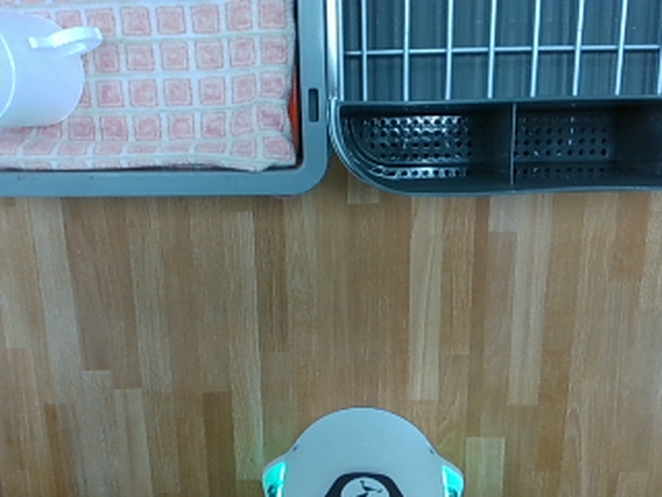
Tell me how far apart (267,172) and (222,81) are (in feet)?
0.226

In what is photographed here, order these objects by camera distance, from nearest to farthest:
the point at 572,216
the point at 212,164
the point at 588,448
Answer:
1. the point at 212,164
2. the point at 572,216
3. the point at 588,448

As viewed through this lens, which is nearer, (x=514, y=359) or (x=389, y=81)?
(x=389, y=81)

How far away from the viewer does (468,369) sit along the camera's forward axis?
0.575 meters

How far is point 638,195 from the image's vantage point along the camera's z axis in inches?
20.73

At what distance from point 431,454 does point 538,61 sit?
330 mm

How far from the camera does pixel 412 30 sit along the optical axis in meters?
0.466

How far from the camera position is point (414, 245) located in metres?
0.543

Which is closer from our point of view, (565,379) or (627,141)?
(627,141)

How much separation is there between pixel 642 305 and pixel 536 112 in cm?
21.3

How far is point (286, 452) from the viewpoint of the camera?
1.952 feet

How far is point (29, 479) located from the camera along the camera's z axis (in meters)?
0.618

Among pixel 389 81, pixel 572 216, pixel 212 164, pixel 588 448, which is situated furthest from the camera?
pixel 588 448

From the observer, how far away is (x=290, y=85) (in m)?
0.412

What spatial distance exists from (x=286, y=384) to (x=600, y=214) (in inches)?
12.30

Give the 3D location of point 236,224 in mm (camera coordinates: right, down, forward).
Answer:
(-90, -19, 541)

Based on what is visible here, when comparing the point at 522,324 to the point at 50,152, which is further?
the point at 522,324

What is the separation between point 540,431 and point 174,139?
0.419 meters

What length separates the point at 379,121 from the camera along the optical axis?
46.6 cm

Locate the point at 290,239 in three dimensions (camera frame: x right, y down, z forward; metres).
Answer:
(-0.044, -0.007, 0.543)

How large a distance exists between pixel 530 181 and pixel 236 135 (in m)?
0.191

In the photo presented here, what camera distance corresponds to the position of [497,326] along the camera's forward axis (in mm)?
563

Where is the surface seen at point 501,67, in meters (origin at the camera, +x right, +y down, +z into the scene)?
(0.118, -0.133, 0.469)
